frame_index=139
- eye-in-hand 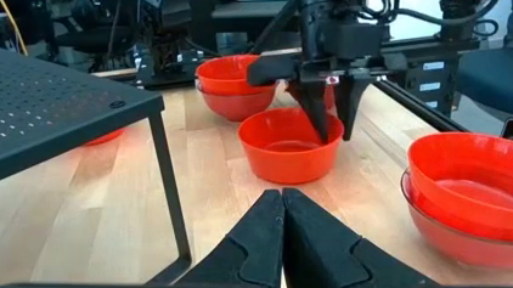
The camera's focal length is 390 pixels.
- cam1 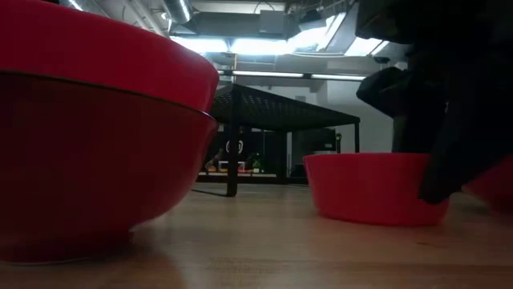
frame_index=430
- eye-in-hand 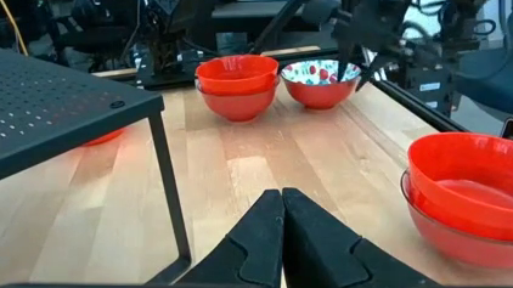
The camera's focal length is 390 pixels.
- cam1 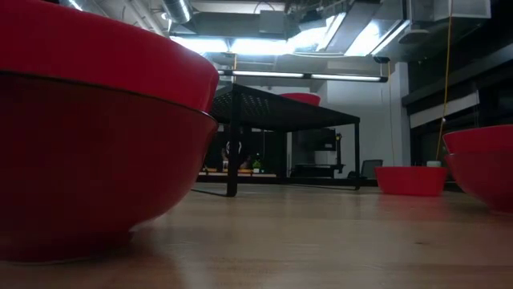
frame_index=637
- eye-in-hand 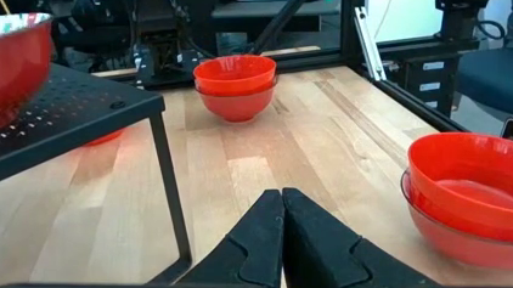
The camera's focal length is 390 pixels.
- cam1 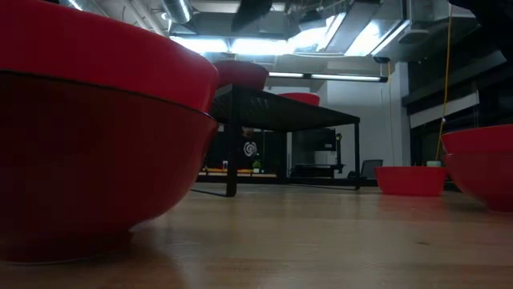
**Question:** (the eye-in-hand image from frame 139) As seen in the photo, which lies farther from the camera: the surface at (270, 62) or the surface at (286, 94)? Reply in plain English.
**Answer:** The surface at (286, 94) is further away.

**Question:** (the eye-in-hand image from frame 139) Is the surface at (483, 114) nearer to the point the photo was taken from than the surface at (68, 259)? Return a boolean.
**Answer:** False

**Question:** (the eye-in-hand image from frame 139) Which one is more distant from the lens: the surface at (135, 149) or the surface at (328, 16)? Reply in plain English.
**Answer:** The surface at (135, 149) is further away.

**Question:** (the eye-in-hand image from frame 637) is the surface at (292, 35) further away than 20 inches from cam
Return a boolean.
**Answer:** True

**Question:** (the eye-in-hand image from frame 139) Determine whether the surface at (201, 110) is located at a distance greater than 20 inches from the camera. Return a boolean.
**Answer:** True

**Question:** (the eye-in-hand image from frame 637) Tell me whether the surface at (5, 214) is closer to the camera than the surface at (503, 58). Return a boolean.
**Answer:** True

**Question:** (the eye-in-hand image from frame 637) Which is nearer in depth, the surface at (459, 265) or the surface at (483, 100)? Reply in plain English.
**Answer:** The surface at (459, 265).

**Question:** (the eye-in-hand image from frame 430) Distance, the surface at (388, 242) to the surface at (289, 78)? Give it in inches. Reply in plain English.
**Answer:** 14.2 inches or so.

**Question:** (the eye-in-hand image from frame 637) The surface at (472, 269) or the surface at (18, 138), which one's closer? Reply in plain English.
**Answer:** The closer one is the surface at (18, 138).

